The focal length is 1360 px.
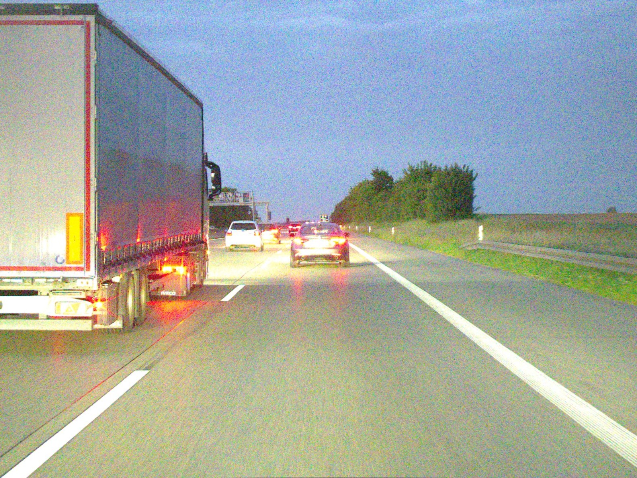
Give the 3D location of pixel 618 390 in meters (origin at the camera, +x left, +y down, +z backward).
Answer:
(-2.73, 1.37, -12.41)

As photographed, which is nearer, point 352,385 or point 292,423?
point 292,423

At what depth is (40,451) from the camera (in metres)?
9.17

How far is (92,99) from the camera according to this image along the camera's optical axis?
14152mm

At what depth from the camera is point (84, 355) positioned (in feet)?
45.9

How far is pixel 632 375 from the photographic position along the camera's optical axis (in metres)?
13.6

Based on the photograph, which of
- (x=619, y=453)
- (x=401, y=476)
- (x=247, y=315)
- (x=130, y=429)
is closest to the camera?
(x=401, y=476)

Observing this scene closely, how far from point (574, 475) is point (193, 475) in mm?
2306

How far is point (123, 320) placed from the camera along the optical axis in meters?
17.1

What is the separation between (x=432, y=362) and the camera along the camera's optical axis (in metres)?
14.9

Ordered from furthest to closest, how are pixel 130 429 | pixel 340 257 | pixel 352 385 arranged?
pixel 340 257
pixel 352 385
pixel 130 429

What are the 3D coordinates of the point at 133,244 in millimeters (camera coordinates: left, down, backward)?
(2336, 66, -17211)

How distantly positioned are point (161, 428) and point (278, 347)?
654 cm

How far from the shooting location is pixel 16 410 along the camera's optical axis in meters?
11.2

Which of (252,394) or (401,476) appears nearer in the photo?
(401,476)

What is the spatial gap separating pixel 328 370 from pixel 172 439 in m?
4.74

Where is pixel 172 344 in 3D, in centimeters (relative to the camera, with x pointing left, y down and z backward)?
(183, 131, -1710)

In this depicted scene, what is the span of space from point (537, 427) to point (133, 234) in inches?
321

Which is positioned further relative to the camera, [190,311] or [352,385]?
[190,311]

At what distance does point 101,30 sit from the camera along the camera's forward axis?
14.3m

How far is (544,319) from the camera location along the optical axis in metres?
20.8

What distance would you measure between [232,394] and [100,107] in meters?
4.01

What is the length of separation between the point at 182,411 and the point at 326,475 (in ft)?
9.66
